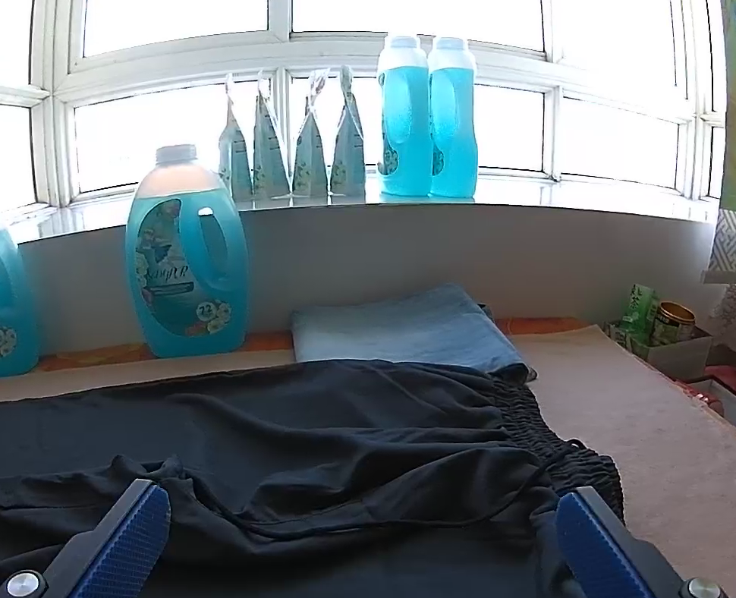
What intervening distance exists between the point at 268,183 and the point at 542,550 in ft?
2.18

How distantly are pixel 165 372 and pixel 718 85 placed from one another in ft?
6.84

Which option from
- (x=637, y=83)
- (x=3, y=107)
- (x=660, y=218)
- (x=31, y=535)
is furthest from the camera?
(x=637, y=83)

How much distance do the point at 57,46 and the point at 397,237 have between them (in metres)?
1.24

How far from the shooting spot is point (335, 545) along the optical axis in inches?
10.81

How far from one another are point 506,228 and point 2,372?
78.7 centimetres

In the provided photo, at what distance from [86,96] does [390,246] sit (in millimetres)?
1106

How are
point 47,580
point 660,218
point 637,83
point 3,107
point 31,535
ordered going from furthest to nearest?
point 637,83
point 3,107
point 660,218
point 31,535
point 47,580

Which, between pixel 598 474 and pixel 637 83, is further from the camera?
pixel 637 83

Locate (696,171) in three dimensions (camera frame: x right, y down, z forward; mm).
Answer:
(1307, -556, 1497)

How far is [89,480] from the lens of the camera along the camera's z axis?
0.935 ft

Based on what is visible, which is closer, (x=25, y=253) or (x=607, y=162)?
(x=25, y=253)

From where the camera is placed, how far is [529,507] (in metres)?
0.29

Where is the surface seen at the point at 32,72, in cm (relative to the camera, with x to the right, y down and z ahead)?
(-97.2, -71.0, 100.0)

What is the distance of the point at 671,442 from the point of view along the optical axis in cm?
38.4

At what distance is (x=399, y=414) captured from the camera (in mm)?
421

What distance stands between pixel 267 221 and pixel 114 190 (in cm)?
88.4

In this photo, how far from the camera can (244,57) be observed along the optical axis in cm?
117.0

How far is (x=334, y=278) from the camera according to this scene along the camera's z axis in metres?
0.66

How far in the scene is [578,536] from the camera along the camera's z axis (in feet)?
0.30

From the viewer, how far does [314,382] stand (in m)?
0.46

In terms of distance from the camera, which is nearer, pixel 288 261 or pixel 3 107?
pixel 288 261

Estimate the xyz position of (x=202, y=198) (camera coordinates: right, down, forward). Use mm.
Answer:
(-200, -126, 540)
